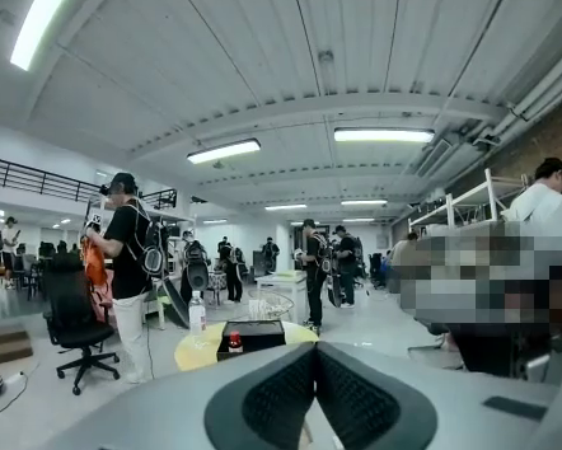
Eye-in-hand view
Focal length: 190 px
depth difference (the spot at pixel (279, 178) farther than the spot at pixel (290, 305)): 2.07 metres
depth reading for the box at pixel (252, 334): 0.67 metres
the spot at pixel (191, 270) depth: 2.72 metres
the spot at pixel (474, 154) distance to camera: 2.00 metres
the spot at pixel (263, 141) z-depth: 3.10 metres
further back: the spot at pixel (275, 331) or the spot at pixel (396, 176): The spot at pixel (396, 176)
